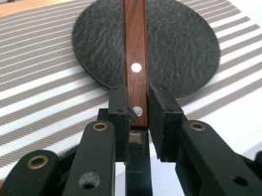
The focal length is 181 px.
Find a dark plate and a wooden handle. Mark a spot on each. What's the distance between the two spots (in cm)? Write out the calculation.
Dark plate: pixel (176, 43), depth ≈ 26.7 cm
Wooden handle: pixel (134, 51), depth ≈ 10.3 cm
Gap in the image plane ≈ 9.3 cm
Depth gap = 26.7 − 10.3 = 16.4 cm
Straight-line distance = √(gap in the image plane² + depth gap²) = √(9.3² + 16.4²) = 18.9 cm
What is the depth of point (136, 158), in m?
0.09
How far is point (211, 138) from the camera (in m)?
0.06
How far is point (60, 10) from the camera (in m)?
0.31
